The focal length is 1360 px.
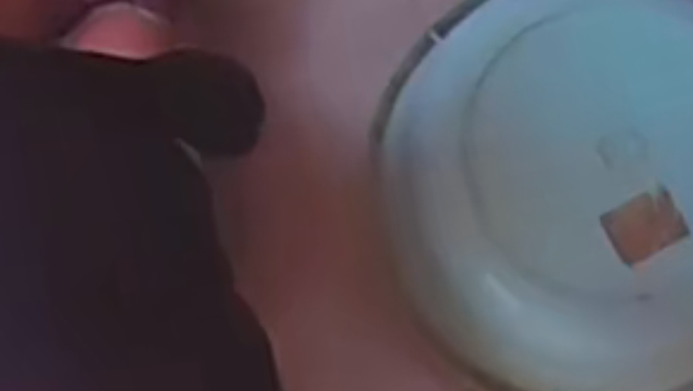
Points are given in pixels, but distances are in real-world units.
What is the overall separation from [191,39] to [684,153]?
26.6cm

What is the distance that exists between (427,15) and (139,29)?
15.9 centimetres

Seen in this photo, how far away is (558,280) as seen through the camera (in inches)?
25.61

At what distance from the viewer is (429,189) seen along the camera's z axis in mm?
683

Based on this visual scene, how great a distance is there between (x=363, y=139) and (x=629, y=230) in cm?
17.9

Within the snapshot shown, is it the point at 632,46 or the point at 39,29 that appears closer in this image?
the point at 632,46

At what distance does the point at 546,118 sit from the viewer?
2.140ft

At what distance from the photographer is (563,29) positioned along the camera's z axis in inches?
25.84

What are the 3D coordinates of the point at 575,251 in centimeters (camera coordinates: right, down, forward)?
(11.0, 2.7, 64.8)

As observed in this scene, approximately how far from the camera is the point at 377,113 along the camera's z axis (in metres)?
0.76

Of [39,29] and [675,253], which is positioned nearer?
[675,253]

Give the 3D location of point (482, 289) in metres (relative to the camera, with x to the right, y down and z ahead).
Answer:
(0.068, 0.047, 0.673)

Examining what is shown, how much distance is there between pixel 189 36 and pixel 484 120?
0.17 metres

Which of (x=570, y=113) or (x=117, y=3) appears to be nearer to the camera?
(x=570, y=113)

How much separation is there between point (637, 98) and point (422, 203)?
0.392 feet

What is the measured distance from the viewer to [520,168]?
0.65 meters

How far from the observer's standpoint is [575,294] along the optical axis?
649mm

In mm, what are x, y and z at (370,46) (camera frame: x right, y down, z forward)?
(14, -82, 758)

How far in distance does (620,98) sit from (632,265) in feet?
0.27

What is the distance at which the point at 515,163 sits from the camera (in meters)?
0.65

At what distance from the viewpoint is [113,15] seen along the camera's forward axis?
733 mm
